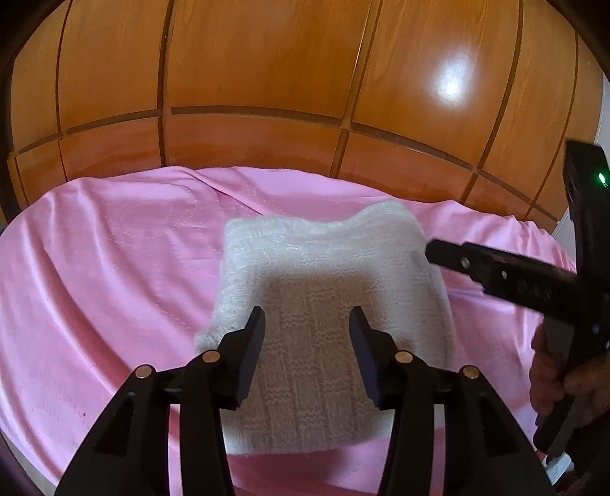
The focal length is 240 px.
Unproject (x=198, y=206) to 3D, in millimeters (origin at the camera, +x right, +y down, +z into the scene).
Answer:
(-177, -71, 360)

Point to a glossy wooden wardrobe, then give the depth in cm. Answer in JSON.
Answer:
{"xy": [267, 75], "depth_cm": 36.6}

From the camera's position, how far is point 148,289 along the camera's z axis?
0.767 ft

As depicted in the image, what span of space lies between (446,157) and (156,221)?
0.641m

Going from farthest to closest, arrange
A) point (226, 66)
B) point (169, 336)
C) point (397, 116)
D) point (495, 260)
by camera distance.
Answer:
point (397, 116) → point (226, 66) → point (169, 336) → point (495, 260)

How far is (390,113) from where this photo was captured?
1.379 feet

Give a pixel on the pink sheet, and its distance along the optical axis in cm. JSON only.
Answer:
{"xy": [115, 267], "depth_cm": 24.0}

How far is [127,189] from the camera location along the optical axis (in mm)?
360

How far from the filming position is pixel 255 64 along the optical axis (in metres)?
0.346

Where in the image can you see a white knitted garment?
[320,305]

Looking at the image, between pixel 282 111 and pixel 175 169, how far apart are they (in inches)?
10.18

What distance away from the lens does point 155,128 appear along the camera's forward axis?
0.406 metres

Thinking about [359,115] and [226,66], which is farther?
[359,115]

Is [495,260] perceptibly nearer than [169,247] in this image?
Yes

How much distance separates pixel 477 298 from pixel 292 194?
0.383 meters

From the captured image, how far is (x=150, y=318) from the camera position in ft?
0.688

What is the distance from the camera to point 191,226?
32.2 cm

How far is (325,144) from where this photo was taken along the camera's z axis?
472mm

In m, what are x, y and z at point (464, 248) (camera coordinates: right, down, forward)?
(0.120, -0.001, 0.148)

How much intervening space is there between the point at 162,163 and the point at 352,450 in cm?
63.3
